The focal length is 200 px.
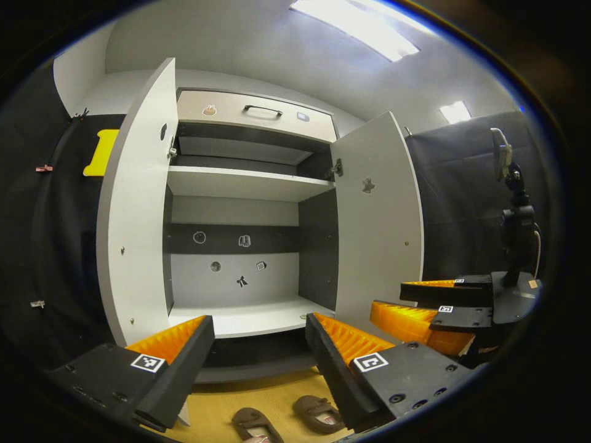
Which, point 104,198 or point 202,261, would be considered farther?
point 202,261

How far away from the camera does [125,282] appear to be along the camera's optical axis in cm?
14.8

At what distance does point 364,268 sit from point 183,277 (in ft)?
1.95

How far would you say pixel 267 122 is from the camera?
52.6 cm

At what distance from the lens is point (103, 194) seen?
0.12 metres

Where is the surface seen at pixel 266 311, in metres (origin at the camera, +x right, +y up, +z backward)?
(-0.086, -0.341, -0.588)

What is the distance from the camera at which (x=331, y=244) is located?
2.040ft

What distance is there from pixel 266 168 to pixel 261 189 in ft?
0.75

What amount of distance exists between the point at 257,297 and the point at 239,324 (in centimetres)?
24.4

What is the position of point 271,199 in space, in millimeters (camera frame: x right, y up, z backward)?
(-93, 100, -759)

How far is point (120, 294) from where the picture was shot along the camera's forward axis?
0.424 ft

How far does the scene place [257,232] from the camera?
0.74m

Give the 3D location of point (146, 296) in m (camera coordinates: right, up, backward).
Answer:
(-0.219, -0.132, -0.213)

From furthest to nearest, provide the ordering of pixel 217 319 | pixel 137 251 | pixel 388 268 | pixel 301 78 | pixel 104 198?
1. pixel 301 78
2. pixel 217 319
3. pixel 388 268
4. pixel 137 251
5. pixel 104 198

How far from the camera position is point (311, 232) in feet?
2.43

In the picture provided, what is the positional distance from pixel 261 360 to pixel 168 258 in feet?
1.69

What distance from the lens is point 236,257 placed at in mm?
693

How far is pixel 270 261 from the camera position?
29.61 inches

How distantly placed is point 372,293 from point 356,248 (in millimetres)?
142

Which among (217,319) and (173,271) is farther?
(173,271)

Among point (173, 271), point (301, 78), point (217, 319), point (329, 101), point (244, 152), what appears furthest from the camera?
point (329, 101)

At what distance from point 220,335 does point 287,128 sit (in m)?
0.69

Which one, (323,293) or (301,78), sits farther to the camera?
(301,78)
